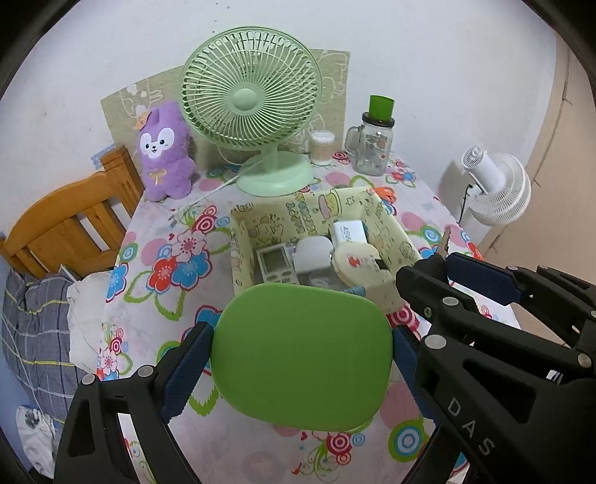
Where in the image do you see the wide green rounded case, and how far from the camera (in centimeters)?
(304, 357), 10.1 cm
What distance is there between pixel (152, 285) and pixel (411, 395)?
around 41.3 cm
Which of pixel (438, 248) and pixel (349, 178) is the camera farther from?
pixel (349, 178)
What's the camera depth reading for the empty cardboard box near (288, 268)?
not in this picture
